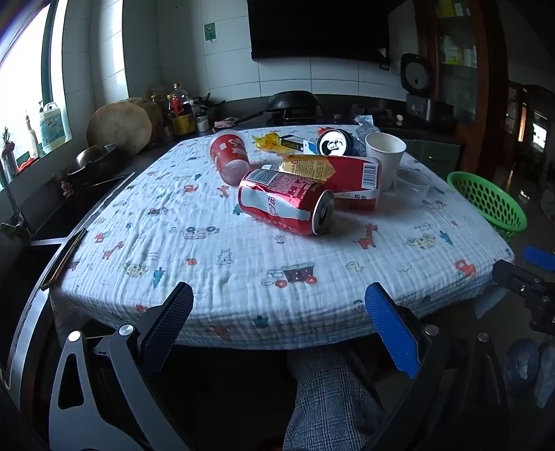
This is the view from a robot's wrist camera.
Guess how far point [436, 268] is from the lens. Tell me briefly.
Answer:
Point [436, 268] sits 19.2cm from the camera.
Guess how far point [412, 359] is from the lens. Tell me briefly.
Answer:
Point [412, 359] sits 5.5cm from the camera.
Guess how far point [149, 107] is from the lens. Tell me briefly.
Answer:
Point [149, 107] sits 72.2cm from the camera.
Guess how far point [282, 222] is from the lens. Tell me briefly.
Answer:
Point [282, 222] sits 24.5cm from the camera.
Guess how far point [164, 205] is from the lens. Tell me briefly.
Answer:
Point [164, 205] sits 35.1cm from the camera.
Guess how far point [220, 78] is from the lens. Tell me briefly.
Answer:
Point [220, 78] sits 107.7cm from the camera.
